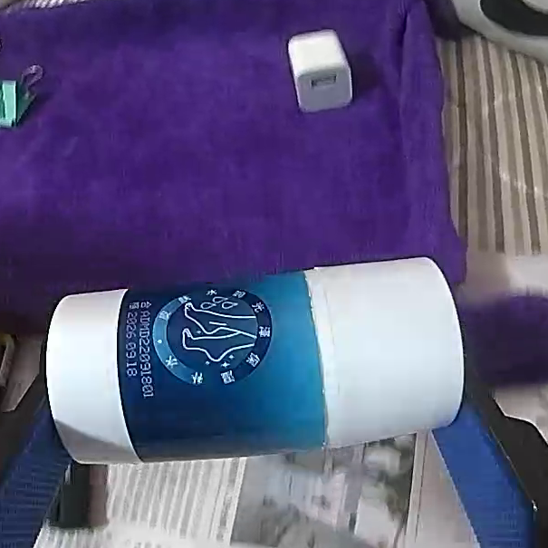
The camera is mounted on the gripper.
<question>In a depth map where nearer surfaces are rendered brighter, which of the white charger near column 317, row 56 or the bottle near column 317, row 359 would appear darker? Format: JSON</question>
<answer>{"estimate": "the white charger"}</answer>
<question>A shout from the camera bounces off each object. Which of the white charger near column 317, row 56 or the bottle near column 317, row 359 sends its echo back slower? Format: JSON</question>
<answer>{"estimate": "the white charger"}</answer>
